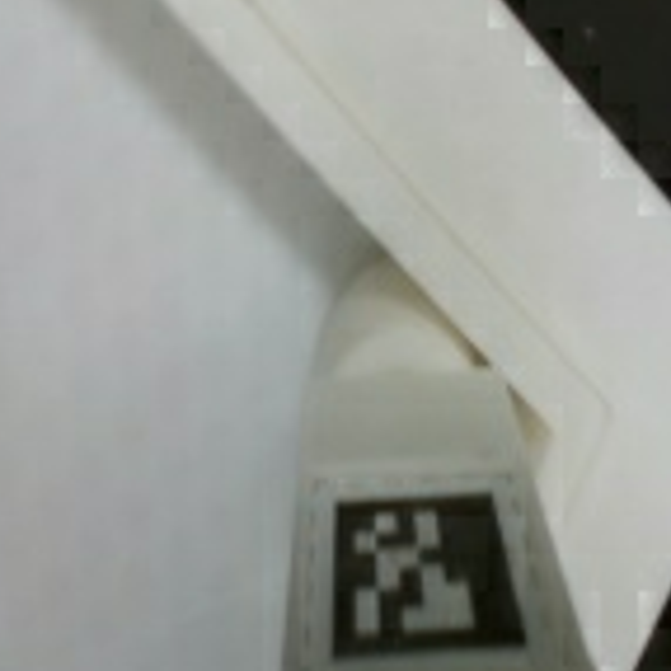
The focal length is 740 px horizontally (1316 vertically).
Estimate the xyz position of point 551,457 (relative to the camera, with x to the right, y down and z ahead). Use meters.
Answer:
(0.037, 0.012, 0.123)

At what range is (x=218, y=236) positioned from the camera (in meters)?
0.145

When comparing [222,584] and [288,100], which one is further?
[222,584]

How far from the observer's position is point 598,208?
11.6 cm

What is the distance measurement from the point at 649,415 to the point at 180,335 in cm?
8.8

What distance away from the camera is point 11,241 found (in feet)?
0.484

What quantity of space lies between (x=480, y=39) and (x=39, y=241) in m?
0.087

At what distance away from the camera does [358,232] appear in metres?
0.144

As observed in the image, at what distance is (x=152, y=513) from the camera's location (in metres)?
0.156

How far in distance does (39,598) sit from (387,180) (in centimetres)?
9.4

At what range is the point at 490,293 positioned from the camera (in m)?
0.119

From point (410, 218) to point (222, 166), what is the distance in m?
0.043

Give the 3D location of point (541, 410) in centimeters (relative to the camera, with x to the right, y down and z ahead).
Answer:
(3.4, 0.7, 12.2)

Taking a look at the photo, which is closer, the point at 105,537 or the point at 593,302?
the point at 593,302

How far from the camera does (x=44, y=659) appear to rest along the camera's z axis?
0.533 ft

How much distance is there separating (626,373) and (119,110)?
0.095m

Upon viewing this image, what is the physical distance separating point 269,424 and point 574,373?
0.062m

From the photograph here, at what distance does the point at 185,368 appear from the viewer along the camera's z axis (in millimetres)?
150

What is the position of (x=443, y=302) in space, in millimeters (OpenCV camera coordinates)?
(17, -3, 119)

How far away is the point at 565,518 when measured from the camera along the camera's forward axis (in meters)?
0.125

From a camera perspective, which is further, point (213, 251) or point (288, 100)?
point (213, 251)
